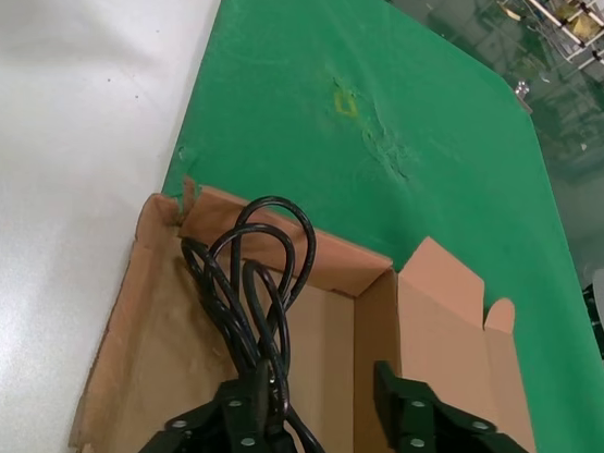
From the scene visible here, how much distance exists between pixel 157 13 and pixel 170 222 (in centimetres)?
25.0

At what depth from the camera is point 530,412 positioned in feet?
1.487

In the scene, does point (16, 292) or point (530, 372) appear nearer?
point (16, 292)

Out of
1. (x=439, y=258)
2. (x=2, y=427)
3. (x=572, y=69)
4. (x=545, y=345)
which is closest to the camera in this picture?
(x=2, y=427)

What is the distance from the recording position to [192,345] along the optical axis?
297 millimetres

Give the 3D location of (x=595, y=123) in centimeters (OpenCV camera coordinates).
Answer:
(240.1, -84.1, 348.6)

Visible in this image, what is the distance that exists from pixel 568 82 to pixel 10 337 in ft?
14.259

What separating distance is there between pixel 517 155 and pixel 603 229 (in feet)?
8.304

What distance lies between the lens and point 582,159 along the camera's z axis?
3024 millimetres

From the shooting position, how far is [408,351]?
338 millimetres

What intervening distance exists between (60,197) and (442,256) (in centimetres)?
33.0

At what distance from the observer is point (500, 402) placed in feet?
1.419

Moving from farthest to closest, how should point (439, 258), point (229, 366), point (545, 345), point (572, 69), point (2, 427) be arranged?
point (572, 69)
point (545, 345)
point (439, 258)
point (229, 366)
point (2, 427)

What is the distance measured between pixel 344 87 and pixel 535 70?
3.515 m

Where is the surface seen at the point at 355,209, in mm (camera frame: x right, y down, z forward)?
(55, -17, 441)

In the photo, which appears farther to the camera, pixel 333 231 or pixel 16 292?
pixel 333 231

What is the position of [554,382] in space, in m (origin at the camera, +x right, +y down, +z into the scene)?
(0.290, 0.179, 0.494)

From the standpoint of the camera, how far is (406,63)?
2.088 feet

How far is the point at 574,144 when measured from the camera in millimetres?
3070

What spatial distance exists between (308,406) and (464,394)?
15.8 centimetres

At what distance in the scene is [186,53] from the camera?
0.424 meters

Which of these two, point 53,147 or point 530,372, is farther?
point 530,372

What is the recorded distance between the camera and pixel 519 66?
10.541 ft
